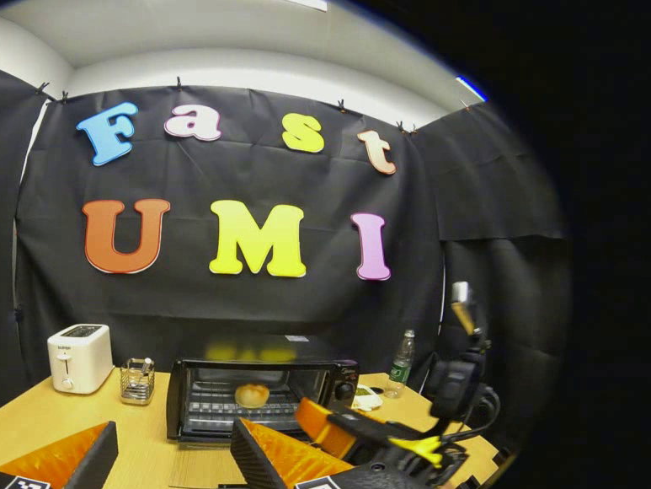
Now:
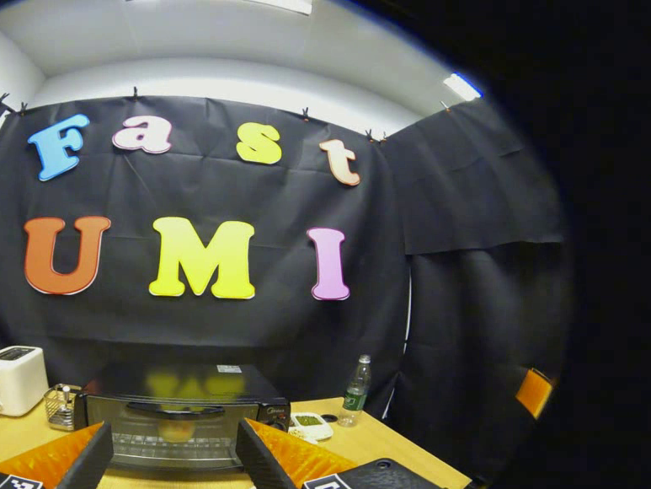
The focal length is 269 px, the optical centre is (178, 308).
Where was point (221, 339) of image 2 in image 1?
[277, 314]
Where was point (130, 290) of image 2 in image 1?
[190, 268]
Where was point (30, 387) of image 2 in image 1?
[100, 364]
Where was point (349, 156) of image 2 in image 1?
[385, 146]
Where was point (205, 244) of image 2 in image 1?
[259, 225]
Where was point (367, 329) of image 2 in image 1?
[407, 308]
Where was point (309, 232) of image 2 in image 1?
[352, 216]
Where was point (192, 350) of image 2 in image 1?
[250, 324]
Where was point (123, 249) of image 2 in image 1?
[183, 230]
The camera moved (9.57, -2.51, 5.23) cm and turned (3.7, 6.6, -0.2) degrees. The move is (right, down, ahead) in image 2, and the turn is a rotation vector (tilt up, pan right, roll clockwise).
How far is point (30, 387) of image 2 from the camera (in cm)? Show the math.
In image 1: (100, 364)
Lens distortion: too large to triangulate
Estimated depth ~ 58.4 cm
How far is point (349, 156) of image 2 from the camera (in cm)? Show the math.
In image 1: (385, 146)
Lens distortion: too large to triangulate
Estimated depth ~ 82.9 cm
